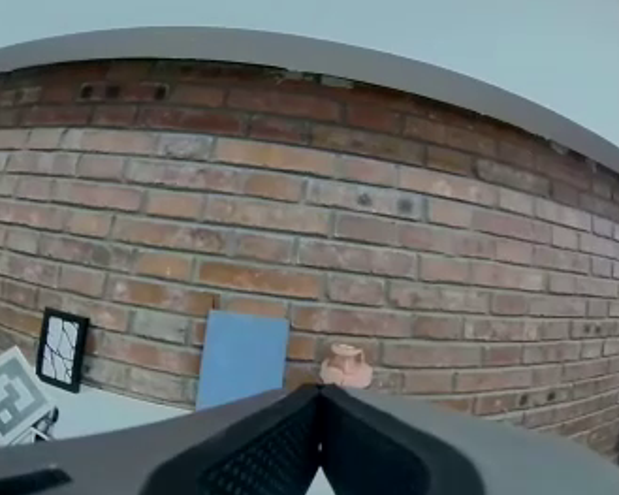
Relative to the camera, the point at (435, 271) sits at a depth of 0.545 meters.
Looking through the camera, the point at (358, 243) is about 0.538 meters away.
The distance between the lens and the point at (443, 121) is 0.562 meters.
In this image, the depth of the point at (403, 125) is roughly 0.555 meters.
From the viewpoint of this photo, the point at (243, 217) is 0.523 meters away.
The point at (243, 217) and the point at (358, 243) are 0.223 meters apart.
